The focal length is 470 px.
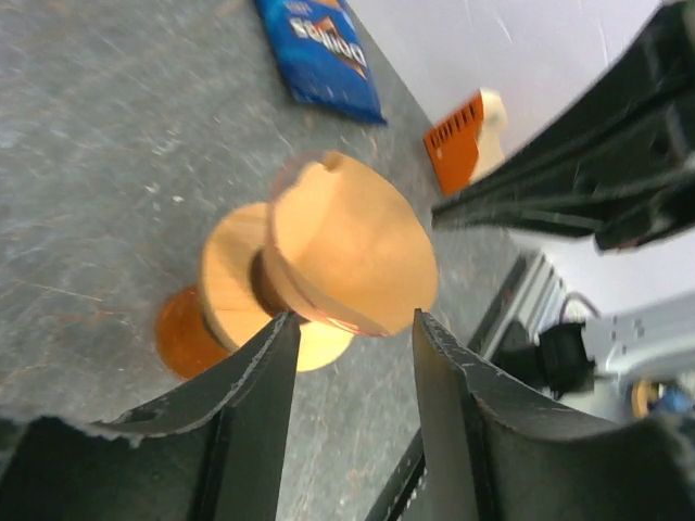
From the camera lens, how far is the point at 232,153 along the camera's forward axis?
513 millimetres

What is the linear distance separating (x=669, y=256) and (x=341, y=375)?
0.615 meters

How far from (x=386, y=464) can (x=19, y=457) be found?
49.9 cm

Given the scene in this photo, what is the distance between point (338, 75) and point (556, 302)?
1.817 ft

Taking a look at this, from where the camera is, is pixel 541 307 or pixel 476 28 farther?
pixel 541 307

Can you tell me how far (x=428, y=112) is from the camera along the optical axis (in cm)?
80.7

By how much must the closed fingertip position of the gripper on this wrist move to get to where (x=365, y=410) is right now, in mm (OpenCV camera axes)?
(17, 140, 345)

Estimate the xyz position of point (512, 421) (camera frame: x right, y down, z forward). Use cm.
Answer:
(2.3, 2.3, 6.5)

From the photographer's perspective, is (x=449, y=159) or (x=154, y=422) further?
(x=449, y=159)

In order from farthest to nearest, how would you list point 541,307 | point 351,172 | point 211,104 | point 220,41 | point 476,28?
1. point 541,307
2. point 476,28
3. point 220,41
4. point 211,104
5. point 351,172

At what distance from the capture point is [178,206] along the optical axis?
0.449 meters

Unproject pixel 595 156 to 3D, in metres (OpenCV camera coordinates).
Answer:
(0.094, -0.039, 0.174)

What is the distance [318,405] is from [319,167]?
285 mm

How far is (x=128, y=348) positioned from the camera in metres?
0.375

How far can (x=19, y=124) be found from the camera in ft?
1.269

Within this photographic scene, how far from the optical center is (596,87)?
0.567 feet

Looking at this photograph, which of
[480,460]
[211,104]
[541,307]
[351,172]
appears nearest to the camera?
[480,460]

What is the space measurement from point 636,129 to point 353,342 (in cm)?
39.6

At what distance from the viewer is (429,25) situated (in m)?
0.785

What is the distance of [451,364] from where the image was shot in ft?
0.317

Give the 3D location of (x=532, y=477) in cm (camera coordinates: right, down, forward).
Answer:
(2.0, 2.3, 5.0)

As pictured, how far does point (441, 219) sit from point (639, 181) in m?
0.090

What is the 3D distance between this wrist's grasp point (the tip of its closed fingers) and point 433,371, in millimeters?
57

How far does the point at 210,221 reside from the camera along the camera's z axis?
0.464 metres

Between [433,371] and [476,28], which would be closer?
[433,371]

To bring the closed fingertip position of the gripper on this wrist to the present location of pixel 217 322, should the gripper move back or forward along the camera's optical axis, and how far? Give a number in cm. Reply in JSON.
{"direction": "forward", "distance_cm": 12.9}

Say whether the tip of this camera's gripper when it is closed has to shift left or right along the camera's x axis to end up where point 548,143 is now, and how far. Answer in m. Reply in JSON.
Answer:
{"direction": "right", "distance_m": 0.082}
